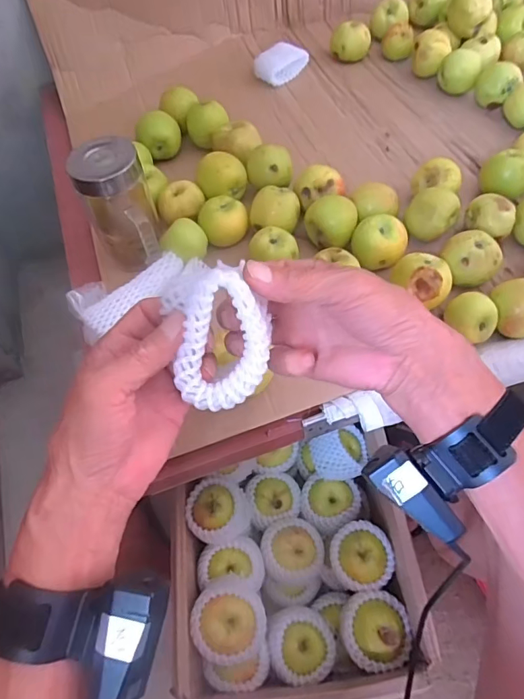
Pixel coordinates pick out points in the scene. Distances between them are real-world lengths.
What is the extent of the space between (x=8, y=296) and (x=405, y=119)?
2.881ft

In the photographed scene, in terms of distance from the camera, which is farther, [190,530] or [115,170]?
[190,530]

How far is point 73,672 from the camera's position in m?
0.257

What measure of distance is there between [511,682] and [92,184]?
1.829 feet

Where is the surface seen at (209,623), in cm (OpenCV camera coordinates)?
(-5.8, 30.0, 49.9)

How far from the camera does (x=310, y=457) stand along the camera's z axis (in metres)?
0.667

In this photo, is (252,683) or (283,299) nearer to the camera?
(283,299)

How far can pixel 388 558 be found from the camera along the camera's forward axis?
560mm

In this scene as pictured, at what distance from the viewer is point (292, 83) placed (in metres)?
0.755

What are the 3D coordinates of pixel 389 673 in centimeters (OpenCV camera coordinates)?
(14.0, 35.5, 50.2)

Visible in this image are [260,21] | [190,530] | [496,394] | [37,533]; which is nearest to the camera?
[37,533]

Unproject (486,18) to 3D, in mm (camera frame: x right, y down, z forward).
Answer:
(343, -505, 698)

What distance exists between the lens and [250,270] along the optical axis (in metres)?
0.274

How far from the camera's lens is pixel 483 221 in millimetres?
519

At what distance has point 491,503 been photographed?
282 mm

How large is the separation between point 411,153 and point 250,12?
446 mm

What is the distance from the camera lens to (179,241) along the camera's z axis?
1.692 ft

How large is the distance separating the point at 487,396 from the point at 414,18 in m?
0.823

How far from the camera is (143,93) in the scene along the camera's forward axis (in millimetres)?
782

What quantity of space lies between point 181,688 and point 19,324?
0.815 meters

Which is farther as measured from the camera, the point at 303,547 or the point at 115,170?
the point at 303,547

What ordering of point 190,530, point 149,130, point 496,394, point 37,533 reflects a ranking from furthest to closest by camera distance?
1. point 149,130
2. point 190,530
3. point 496,394
4. point 37,533

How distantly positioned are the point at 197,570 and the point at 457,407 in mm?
422
